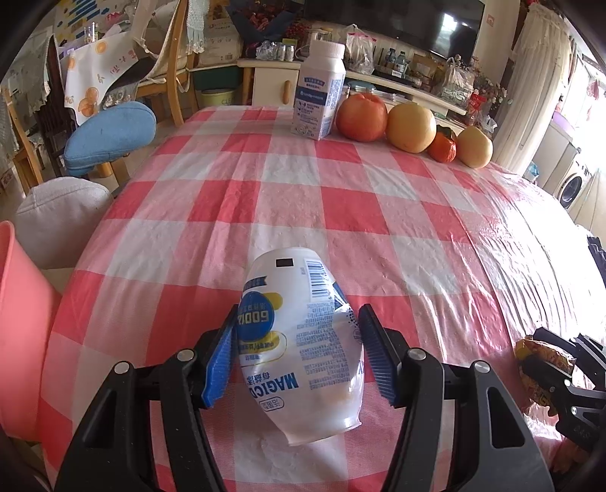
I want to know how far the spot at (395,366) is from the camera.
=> 7.0 centimetres
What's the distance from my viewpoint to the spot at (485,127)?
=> 111.2 centimetres
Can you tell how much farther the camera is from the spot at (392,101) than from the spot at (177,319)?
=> 99.6 centimetres
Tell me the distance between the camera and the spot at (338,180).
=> 22.5 centimetres
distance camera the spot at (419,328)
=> 13.5 centimetres
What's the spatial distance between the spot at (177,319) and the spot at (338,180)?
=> 18.8 centimetres
